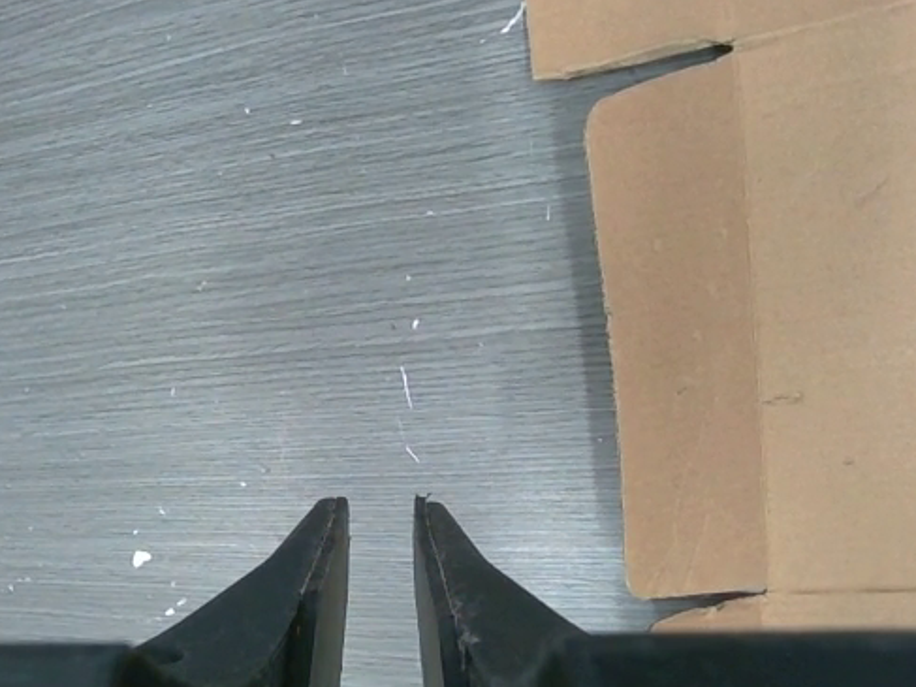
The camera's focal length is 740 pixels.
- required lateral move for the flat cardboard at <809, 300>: Right.
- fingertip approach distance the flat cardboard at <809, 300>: 0.10 m.
